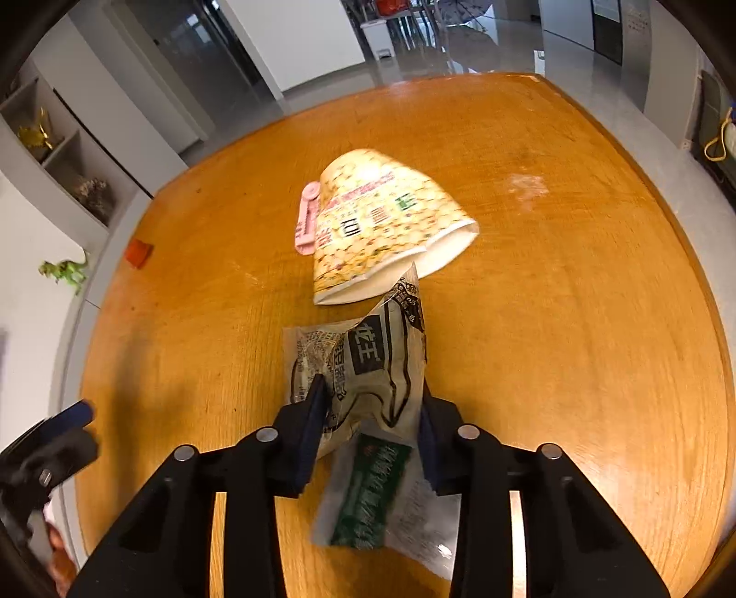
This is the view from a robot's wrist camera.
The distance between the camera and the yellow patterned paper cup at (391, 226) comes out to 15.5 cm.
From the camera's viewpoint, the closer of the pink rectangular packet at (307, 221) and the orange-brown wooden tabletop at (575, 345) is the orange-brown wooden tabletop.
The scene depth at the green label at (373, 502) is 10.7 cm.
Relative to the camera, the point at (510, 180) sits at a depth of 17.6 cm.
